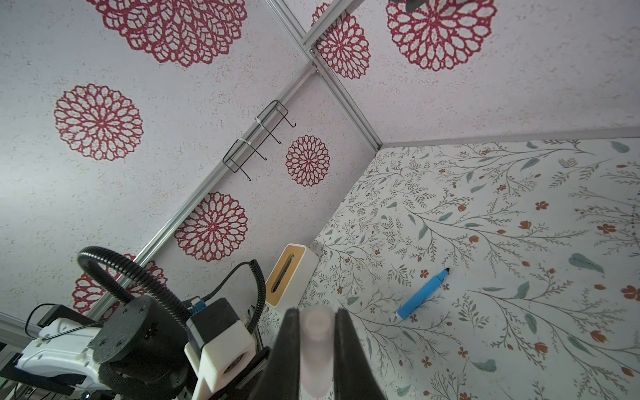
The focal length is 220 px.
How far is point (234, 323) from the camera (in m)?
0.17
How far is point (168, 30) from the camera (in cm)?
58.1
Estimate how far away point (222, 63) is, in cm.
64.4
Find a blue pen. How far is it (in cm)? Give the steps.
Pixel: (421, 299)
Opposite edges: (397, 317), (448, 271)
Size in pixels = sqrt((448 - 397)**2 + (317 - 271)**2) = 69 px
Actual size ~ 11.9 cm
Depth = focal length * actual size / size in pixels = 220 * 11.9 / 69 = 37.9 cm
